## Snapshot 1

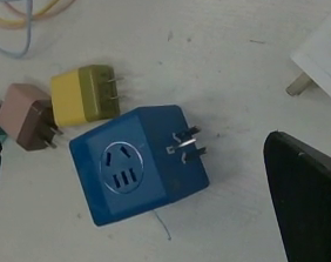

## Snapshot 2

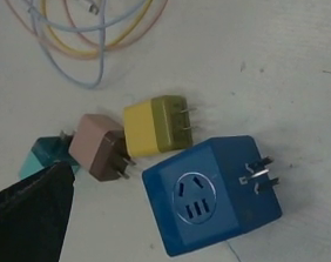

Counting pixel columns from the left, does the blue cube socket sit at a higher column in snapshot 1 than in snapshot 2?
no
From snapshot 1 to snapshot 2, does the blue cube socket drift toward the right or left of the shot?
right
